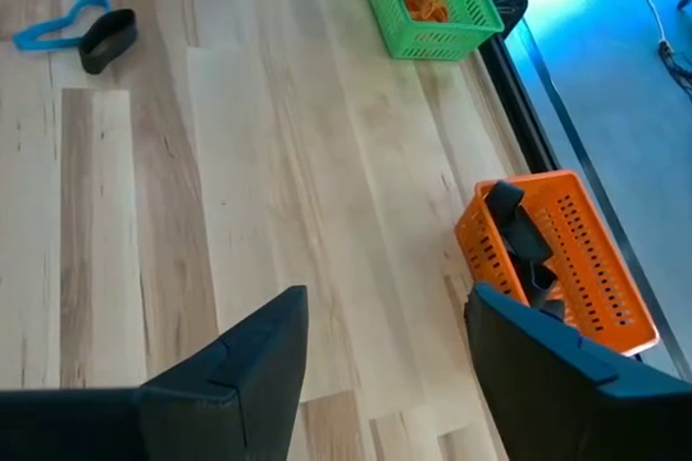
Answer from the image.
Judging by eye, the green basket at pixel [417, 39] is 398 millimeters from the camera.
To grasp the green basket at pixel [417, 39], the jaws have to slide right.
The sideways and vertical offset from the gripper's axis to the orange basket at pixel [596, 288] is 194 millimeters to the right and 113 millimeters down.
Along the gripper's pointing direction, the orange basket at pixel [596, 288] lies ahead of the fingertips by 214 millimeters.
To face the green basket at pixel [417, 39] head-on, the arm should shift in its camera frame up.
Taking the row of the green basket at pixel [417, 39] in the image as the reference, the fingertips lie below it.
